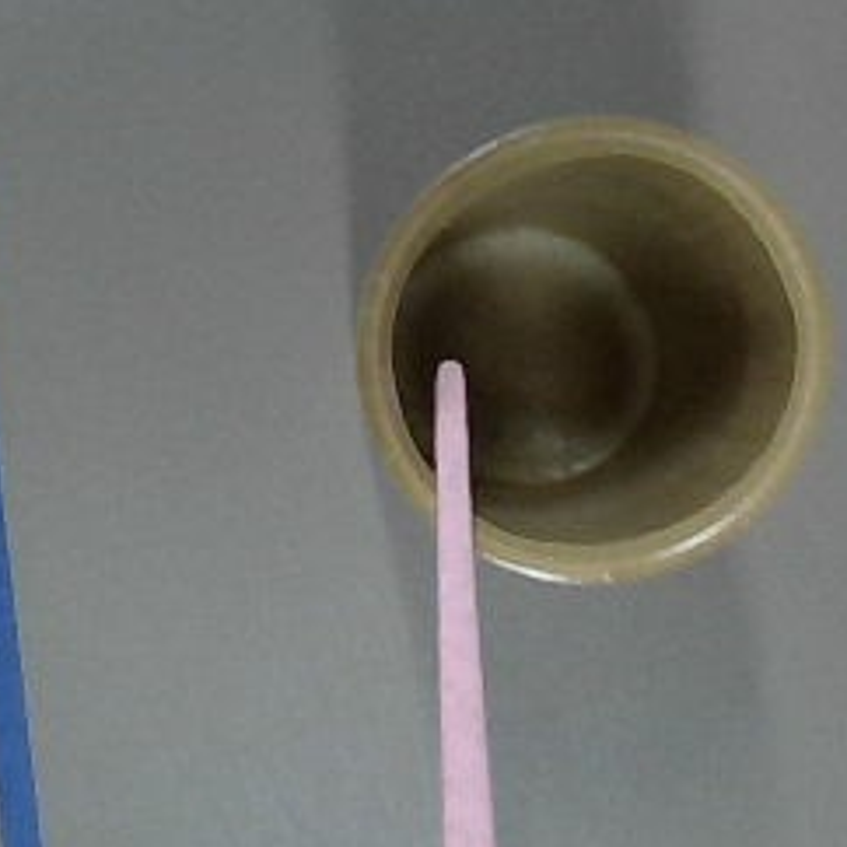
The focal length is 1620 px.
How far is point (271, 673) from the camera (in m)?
0.409
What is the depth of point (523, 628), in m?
0.407
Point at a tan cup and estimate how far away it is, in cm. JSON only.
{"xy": [624, 299], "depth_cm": 37.6}
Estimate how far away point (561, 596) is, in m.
0.407
